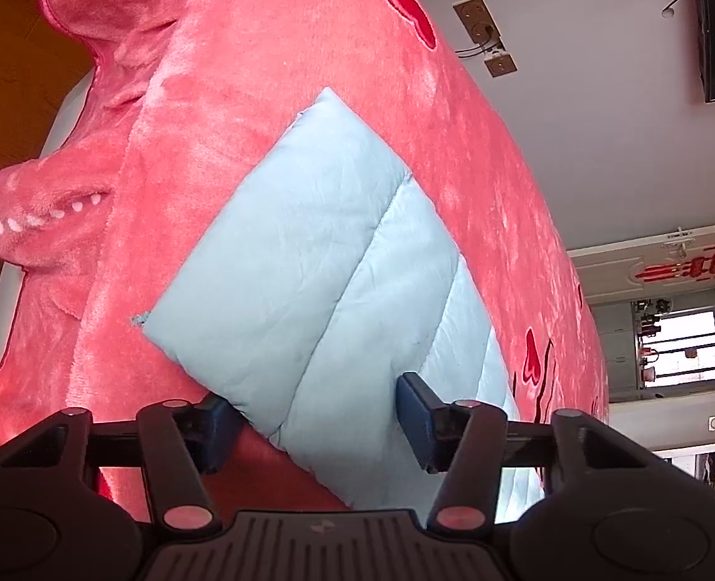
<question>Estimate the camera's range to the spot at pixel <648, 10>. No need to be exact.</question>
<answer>Estimated at 92 cm.</answer>
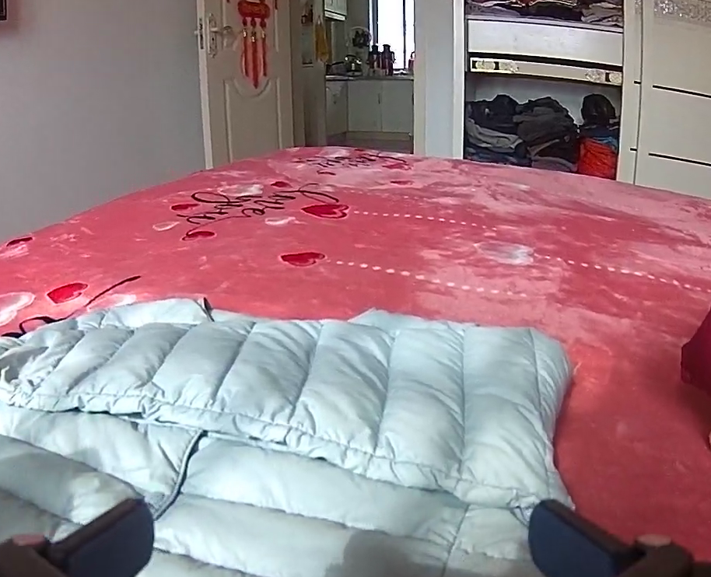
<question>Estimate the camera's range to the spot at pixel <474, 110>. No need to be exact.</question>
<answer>Estimated at 243 cm.</answer>
